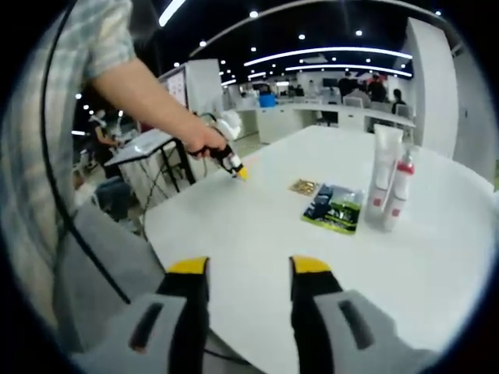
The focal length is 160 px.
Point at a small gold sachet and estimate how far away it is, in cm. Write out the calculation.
Location: (305, 187)
Edges: (292, 184), (315, 190)
Span in pixels = sqrt((315 - 292)^2 + (190 - 184)^2) = 24 px
Actual span: about 6.3 cm
Depth = focal length * actual span / span in pixels = 160 * 6.3 / 24 = 42.0 cm
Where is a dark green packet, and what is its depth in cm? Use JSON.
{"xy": [335, 209], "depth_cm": 31.5}
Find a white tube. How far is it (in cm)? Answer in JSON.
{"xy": [383, 181], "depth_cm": 21.7}
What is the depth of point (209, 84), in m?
3.932
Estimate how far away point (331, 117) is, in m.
2.772
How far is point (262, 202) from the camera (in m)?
0.384
